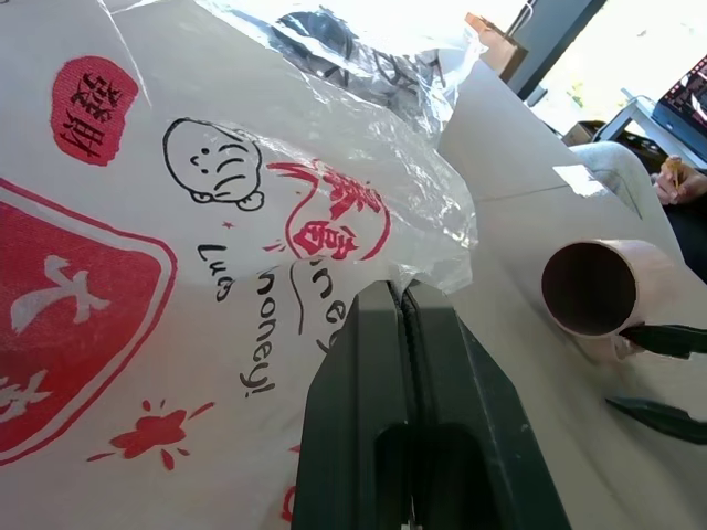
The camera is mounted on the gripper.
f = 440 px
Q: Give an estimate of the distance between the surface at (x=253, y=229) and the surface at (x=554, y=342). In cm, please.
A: about 30.8 cm
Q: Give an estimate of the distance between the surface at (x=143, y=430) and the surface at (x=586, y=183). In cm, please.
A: about 67.3 cm
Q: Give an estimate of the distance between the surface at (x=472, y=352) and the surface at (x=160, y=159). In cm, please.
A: about 9.1 cm
